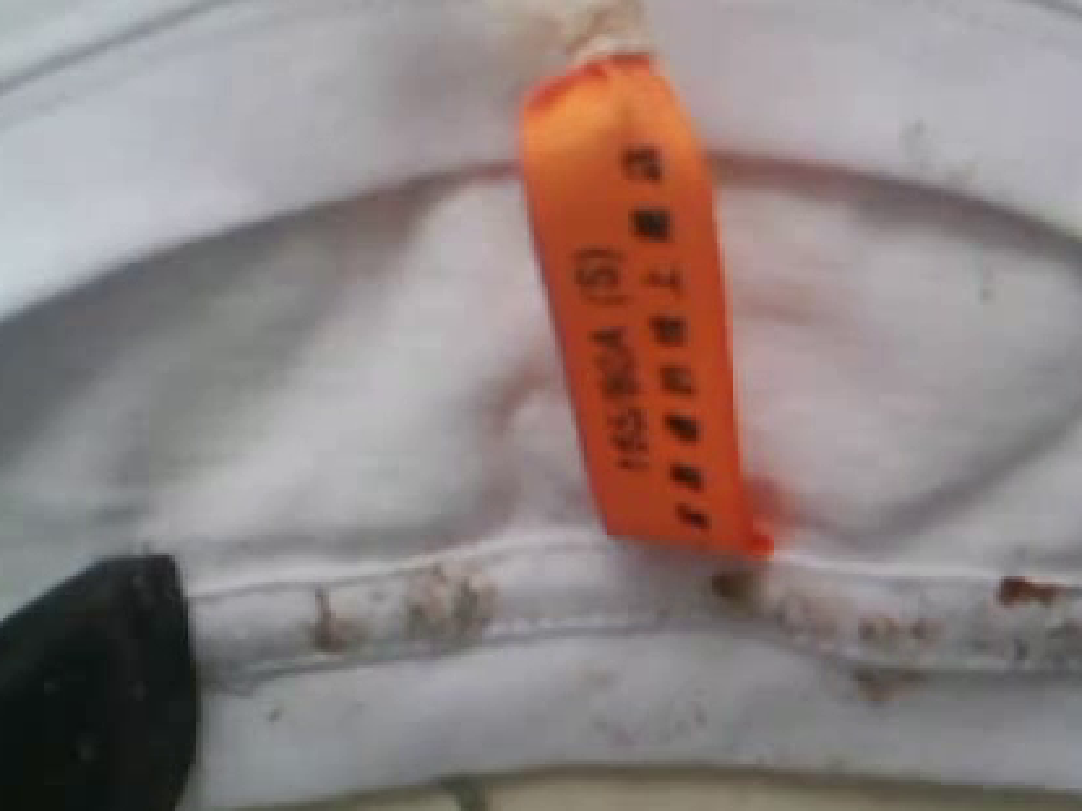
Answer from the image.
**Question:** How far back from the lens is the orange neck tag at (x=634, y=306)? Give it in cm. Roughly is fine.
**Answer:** 10 centimetres from the camera.

